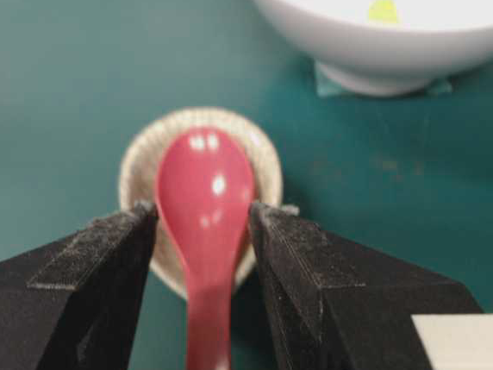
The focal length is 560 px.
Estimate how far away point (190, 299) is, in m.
0.187
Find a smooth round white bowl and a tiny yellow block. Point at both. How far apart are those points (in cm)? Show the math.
Smooth round white bowl: pixel (439, 38), depth ~ 20.5 cm
Tiny yellow block: pixel (383, 11), depth ~ 28.7 cm
Offset across the image ~ 3.7 cm
Depth offset = 28.7 - 20.5 = 8.2 cm
Straight-line distance = sqrt(offset across the image**2 + depth offset**2) = sqrt(3.7**2 + 8.2**2) = 9.0 cm
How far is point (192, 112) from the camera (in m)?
0.240
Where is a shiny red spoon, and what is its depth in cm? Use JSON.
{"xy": [204, 180], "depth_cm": 22.6}
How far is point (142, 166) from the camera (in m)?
0.231
